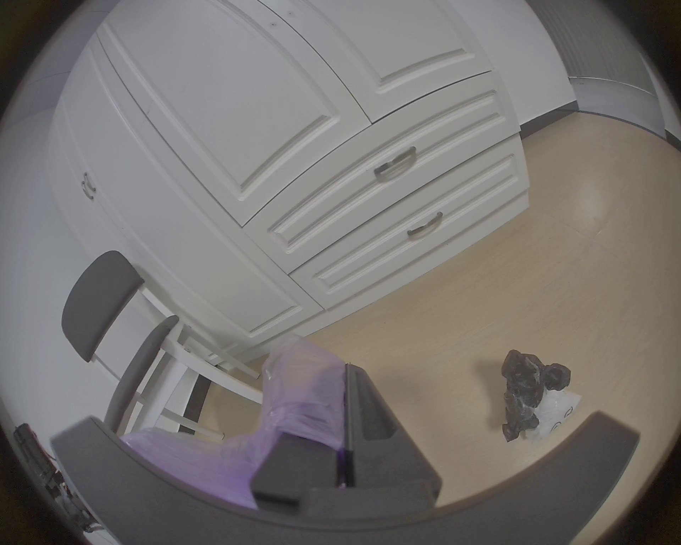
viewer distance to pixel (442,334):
16 in
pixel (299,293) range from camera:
22 in
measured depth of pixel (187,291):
21 in
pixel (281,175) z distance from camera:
15 in
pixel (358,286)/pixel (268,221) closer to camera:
pixel (268,221)
